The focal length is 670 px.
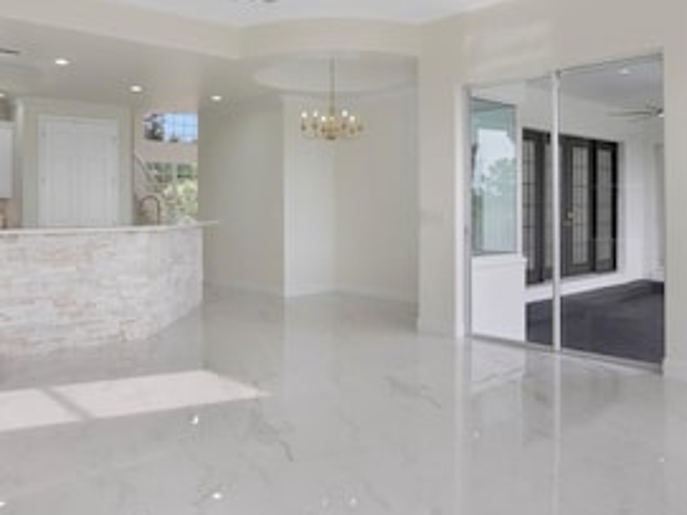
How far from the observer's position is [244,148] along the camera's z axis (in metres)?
9.99

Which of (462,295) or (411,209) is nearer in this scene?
(462,295)

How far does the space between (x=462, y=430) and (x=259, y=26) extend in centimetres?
438

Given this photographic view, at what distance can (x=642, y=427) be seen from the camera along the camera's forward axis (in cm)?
402

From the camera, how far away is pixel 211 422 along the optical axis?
4023mm

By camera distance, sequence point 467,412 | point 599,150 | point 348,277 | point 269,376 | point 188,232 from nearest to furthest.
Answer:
point 467,412 → point 269,376 → point 599,150 → point 188,232 → point 348,277

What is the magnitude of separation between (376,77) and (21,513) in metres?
6.38

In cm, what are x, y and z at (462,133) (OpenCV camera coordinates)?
(113, -121, 642)

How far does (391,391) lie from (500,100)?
10.4 feet

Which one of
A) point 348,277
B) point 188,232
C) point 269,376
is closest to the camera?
point 269,376

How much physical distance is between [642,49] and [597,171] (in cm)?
150

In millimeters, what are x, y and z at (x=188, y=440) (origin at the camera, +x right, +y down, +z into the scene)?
(-848, 978, 3704)

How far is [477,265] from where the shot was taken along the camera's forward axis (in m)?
6.57

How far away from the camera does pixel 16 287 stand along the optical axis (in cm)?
600

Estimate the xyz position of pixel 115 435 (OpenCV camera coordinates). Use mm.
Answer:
(-1281, 977, 3788)

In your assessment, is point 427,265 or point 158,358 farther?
point 427,265

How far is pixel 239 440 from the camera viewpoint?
3.72 meters

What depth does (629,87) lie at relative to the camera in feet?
18.5

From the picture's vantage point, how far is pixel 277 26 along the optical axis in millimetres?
6375

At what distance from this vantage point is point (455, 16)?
6.27 meters

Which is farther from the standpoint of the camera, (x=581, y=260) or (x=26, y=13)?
(x=581, y=260)

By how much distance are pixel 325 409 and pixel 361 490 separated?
122 centimetres

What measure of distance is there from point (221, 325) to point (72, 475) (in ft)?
13.2
